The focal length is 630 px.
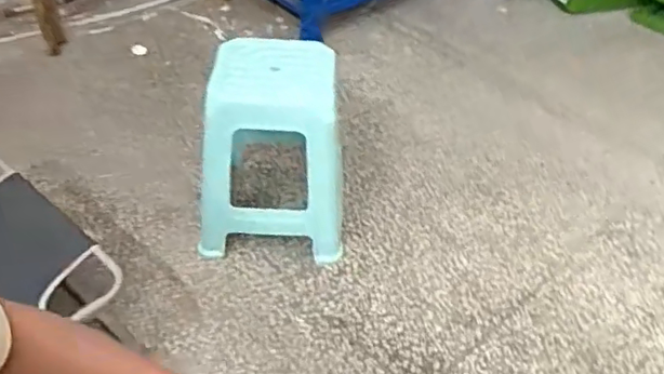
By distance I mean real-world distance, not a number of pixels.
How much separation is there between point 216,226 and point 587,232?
0.92 meters

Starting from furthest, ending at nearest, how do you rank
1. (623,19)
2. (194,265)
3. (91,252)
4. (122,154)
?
(623,19) > (122,154) > (194,265) > (91,252)

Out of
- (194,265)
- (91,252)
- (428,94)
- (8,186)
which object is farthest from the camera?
(428,94)

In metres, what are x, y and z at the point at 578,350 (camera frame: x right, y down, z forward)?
(0.522, 0.347, 1.343)

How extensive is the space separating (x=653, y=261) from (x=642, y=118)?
0.63 m

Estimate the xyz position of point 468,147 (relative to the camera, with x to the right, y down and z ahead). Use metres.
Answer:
(0.409, -0.118, 1.896)

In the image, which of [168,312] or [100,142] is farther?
[100,142]

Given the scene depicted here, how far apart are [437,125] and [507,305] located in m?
0.70

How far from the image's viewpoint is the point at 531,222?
1.62 meters

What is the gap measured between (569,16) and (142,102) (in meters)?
1.62

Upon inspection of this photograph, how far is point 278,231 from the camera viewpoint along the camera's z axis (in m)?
1.44

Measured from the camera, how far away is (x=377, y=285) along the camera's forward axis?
1.45 metres

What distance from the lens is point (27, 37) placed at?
2066 millimetres

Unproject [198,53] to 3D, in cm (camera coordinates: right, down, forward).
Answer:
(-42.8, -42.8, 203.2)

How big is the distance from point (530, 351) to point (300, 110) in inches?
27.41

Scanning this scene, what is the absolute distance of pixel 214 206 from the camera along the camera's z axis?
1.38 m

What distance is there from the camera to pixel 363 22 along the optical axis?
227.1 centimetres

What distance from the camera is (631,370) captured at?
1.30m

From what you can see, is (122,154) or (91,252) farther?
(122,154)

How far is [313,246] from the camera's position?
1.48m

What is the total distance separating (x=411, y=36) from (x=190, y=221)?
1129mm

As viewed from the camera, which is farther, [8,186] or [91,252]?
[8,186]

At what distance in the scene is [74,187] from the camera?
5.277 feet
